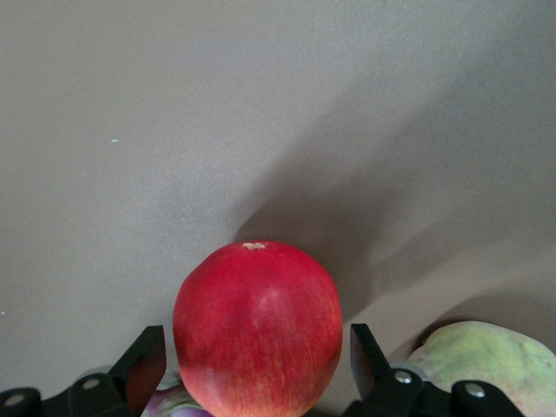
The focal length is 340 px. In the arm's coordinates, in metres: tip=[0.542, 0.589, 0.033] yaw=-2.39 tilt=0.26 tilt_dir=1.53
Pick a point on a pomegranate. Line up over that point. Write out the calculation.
Pomegranate: at (258, 328)
Spot straight below the gripper: (258, 332)
Offset right in the image: about 0.010 m
Offset up in the image: about 0.028 m
Image right, in the arm's axes = (cos(yaw), sin(yaw)) = (cos(-2.39), sin(-2.39)) = (-0.731, -0.683)
Image up, in the arm's axes = (-sin(yaw), cos(yaw)) = (0.683, -0.731)
Move = offset right * image right + offset up * image up = 0.010 * (-0.731, -0.683) + 0.028 * (0.683, -0.731) = (0.012, -0.027) m
Target = tip + move = (0.542, 0.589) + (0.012, -0.027) = (0.554, 0.562) m
Distance to move = sqrt(0.012^2 + (-0.027)^2) = 0.030 m
Lined up already (within 0.02 m)? 0.030 >= 0.02, so no
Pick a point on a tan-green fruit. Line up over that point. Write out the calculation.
Tan-green fruit: at (486, 356)
Spot straight below the gripper: (258, 332)
Offset right in the image: about 0.105 m
Offset up in the image: about -0.005 m
Image right, in the arm's axes = (cos(yaw), sin(yaw)) = (cos(-2.39), sin(-2.39)) = (-0.731, -0.683)
Image up, in the arm's axes = (-sin(yaw), cos(yaw)) = (0.683, -0.731)
Move = offset right * image right + offset up * image up = 0.105 * (-0.731, -0.683) + (-0.005) * (0.683, -0.731) = (-0.080, -0.068) m
Target = tip + move = (0.542, 0.589) + (-0.080, -0.068) = (0.462, 0.521) m
Distance to move = sqrt((-0.080)^2 + (-0.068)^2) = 0.105 m
Lined up already (within 0.02 m)? 0.105 >= 0.02, so no
